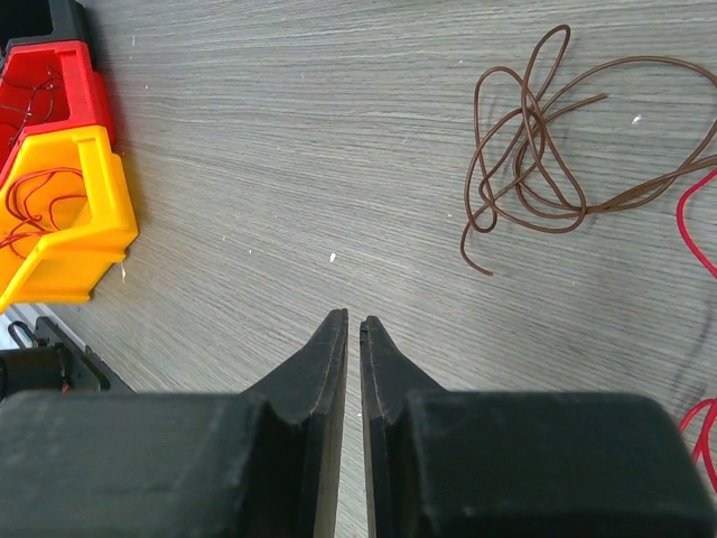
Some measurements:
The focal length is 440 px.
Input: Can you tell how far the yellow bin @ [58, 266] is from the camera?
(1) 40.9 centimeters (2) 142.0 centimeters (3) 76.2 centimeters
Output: 1
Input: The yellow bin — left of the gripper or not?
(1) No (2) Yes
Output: 2
